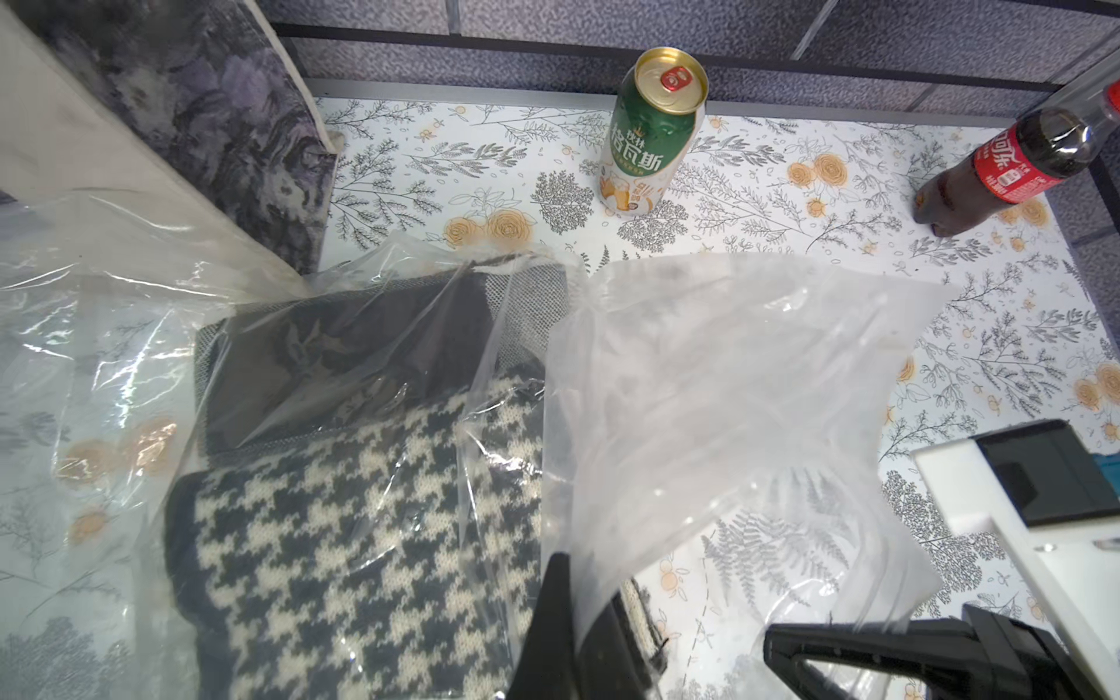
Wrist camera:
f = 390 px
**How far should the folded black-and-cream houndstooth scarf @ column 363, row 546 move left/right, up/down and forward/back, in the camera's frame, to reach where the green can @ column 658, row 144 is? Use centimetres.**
16.7 cm to the right, 22.8 cm up and 8.7 cm forward

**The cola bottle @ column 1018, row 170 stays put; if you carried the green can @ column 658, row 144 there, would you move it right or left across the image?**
right

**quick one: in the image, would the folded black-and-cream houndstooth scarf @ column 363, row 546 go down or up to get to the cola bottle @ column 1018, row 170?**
up

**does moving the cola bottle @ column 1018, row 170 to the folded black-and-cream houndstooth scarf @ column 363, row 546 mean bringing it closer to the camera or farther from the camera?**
closer

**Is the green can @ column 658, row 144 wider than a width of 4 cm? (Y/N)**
Y

